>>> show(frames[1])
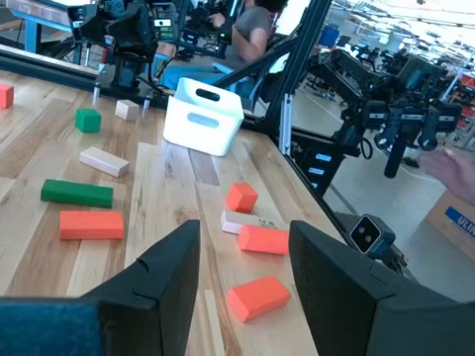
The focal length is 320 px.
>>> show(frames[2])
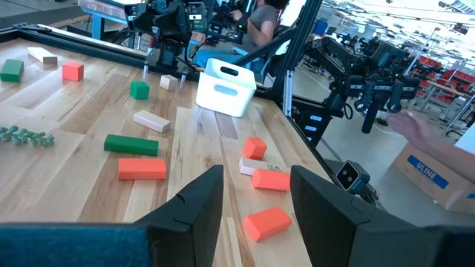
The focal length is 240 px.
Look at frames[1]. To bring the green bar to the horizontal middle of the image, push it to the right.
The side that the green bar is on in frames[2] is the left.
